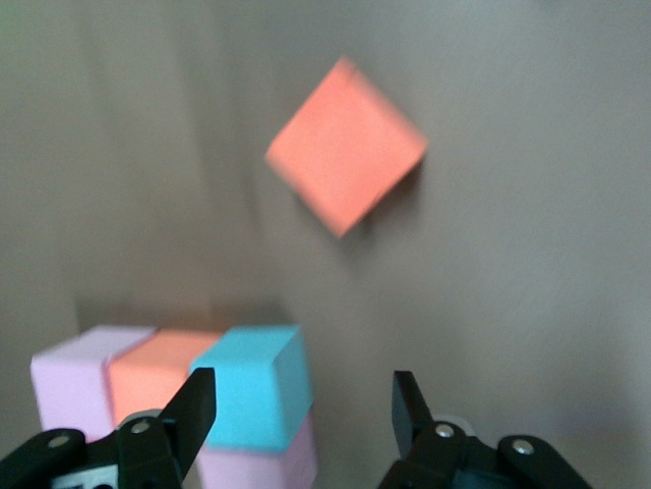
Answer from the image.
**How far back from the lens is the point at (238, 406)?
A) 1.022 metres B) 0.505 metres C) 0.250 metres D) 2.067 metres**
C

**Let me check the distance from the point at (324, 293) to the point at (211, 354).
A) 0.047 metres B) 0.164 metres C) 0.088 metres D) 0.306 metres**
C

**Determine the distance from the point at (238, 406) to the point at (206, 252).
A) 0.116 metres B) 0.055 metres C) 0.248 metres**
A

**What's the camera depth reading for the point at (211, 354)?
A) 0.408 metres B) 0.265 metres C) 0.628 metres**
B

